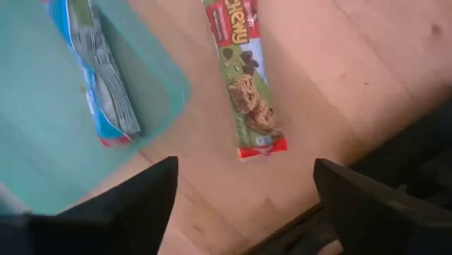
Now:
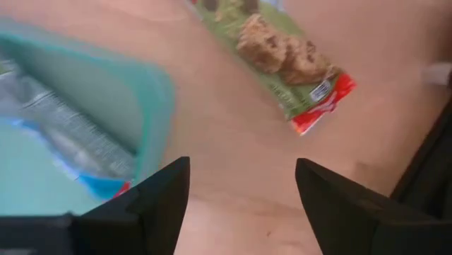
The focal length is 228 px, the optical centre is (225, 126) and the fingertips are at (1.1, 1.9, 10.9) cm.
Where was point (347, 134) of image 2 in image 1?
[268, 176]
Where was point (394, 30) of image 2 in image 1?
[324, 130]
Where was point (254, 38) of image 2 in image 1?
[241, 88]
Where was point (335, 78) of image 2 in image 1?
[276, 137]
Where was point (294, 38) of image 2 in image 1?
[263, 102]
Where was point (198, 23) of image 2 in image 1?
[215, 58]
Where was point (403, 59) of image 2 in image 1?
[323, 149]
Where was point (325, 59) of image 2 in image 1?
[276, 123]
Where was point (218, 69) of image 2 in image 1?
[212, 92]
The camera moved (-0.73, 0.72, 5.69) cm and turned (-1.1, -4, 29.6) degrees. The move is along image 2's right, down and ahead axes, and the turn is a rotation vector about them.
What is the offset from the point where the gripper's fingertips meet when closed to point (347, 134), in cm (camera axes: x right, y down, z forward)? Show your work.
Match in image 1: (268, 176)
Lens distortion: small
With the camera's turn undone = (268, 176) rotated by (1.1, 4, -29.6) degrees = (302, 140)
Parallax in x = 302 - 347 = -45 px
Pixels from centre = 302 - 225 = 77 px
Depth = (focal length * move right - pixels from centre * move ahead) / parallax = (228 * (-0.73) - 77 * 5.69) / (-45) = (-166.44 - 438.13) / (-45) = -604.57 / (-45) = 13.4 cm
Right of the camera = (x - centre x) * depth / focal length = (347 - 225) * 13.4 / 228 = 7.2 cm
Down from the camera = (y - centre y) * depth / focal length = (134 - 126) * 13.4 / 228 = 0.5 cm
From the fingertips = (right, down, depth) - fingertips = (7.2, 0.5, 13.4) - (1.1, 1.9, 10.9) = (6.1, -1.4, 2.5) cm
Is that point where the fingertips would close? no
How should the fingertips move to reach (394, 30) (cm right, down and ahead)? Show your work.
Match in image 1: (324, 130)
Lens distortion: small
With the camera's turn undone = (324, 130) rotated by (1.1, 4, -29.6) degrees = (330, 71)
Parallax in x = 330 - 394 = -64 px
Pixels from centre = 330 - 225 = 105 px
Depth = (focal length * move right - pixels from centre * move ahead) / parallax = (228 * (-0.73) - 105 * 5.69) / (-64) = (-166.44 - 597.45) / (-64) = -763.89 / (-64) = 11.9 cm
Right of the camera ≈ 9.0 cm
Down from the camera ≈ -5.0 cm
From the fingertips = (right, down, depth) - fingertips = (9.0, -5.0, 11.9) - (1.1, 1.9, 10.9) = (7.9, -6.9, 1.0) cm
Is that point where the fingertips would close? no
